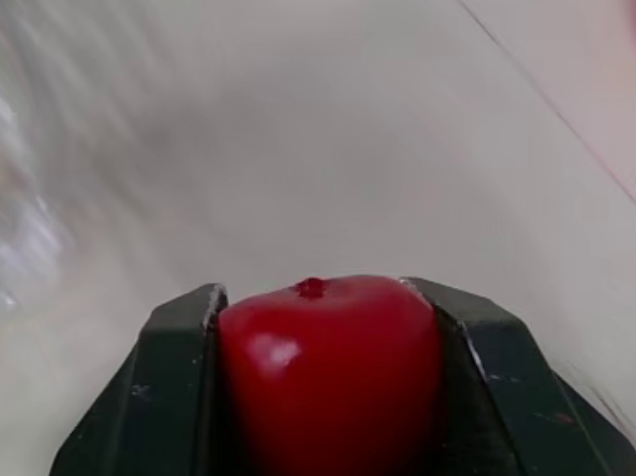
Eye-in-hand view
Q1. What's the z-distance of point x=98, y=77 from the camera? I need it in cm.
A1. 26.3

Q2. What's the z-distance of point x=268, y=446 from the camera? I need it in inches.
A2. 2.9

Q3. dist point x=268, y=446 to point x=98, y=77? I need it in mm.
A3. 225

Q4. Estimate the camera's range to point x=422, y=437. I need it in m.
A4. 0.076

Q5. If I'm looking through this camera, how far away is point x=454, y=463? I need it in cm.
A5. 7.5

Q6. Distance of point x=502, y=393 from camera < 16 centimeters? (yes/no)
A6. Yes

